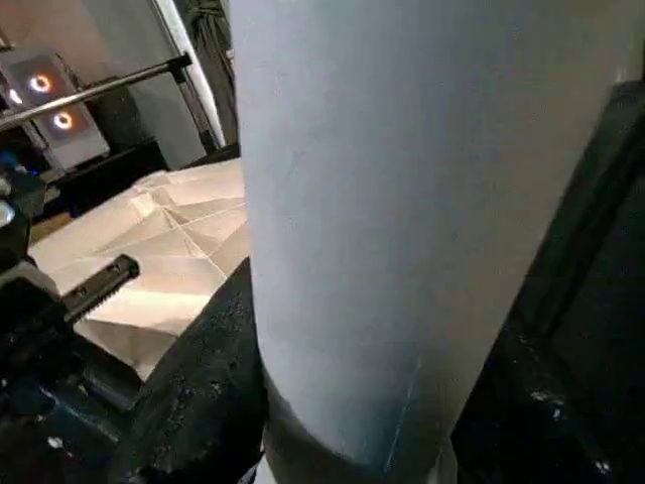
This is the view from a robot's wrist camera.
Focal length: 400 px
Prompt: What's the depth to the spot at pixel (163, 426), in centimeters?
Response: Maybe 6.2 centimeters.

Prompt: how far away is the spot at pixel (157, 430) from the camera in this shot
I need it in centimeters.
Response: It's roughly 6.2 centimeters from the lens.

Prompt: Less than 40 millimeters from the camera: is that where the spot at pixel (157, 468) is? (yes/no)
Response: No

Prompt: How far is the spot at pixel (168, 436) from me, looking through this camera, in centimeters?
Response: Maybe 6.1 centimeters.

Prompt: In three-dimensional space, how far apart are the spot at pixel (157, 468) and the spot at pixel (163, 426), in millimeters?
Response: Estimated: 6 millimeters.

